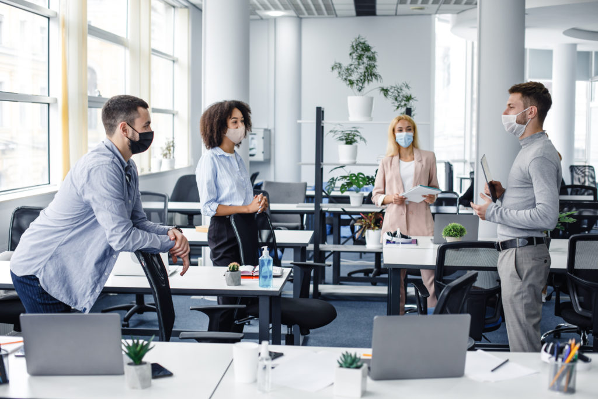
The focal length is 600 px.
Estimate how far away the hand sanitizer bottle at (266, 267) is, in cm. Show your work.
Edge pixels: (265, 246), (265, 288)
True size ~ 21.4 cm
Size in the image = 288 - 246 = 42 px
Distance = focal length * true size / size in the image = 600 * 21.4 / 42 = 305.7 cm
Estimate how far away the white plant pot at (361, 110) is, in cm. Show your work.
Edge pixels: (347, 108), (372, 108)
True size ~ 23.5 cm
Size in the image = 372 - 347 = 25 px
Distance = focal length * true size / size in the image = 600 * 23.5 / 25 = 564.0 cm
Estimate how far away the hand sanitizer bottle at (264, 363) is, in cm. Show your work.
Edge pixels: (265, 340), (263, 391)
True size ~ 15.3 cm
Size in the image = sqrt((265 - 263)**2 + (391 - 340)**2) = 51 px
Distance = focal length * true size / size in the image = 600 * 15.3 / 51 = 180.0 cm
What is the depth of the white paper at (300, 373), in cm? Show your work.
Edge pixels: (272, 371), (335, 371)
True size ~ 20.8 cm
Size in the image = 335 - 272 = 63 px
Distance = focal length * true size / size in the image = 600 * 20.8 / 63 = 198.1 cm
